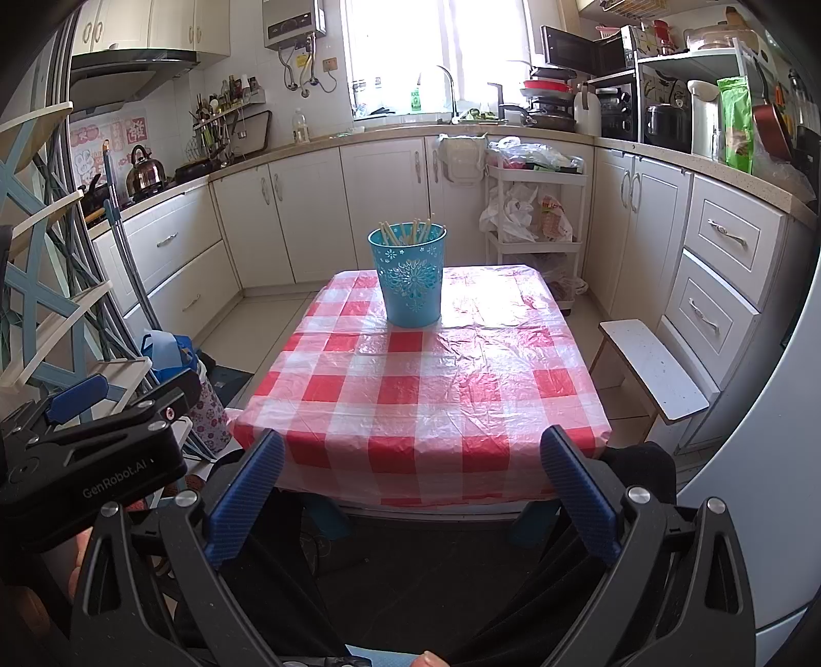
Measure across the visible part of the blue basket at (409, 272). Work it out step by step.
Physical size ~ 10.4 cm
Edges: (379, 280), (442, 274)
Apparent size = sqrt((442 - 379)**2 + (280 - 274)**2) = 63 px
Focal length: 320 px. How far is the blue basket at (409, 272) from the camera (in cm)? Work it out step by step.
Depth = focal length * physical size / apparent size = 320 * 10.4 / 63 = 52.8 cm
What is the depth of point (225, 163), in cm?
143.2
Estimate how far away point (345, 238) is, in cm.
143.4
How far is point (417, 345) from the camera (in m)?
0.52
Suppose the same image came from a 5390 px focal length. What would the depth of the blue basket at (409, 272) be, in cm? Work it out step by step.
Depth = focal length * physical size / apparent size = 5390 * 10.4 / 63 = 889.8 cm
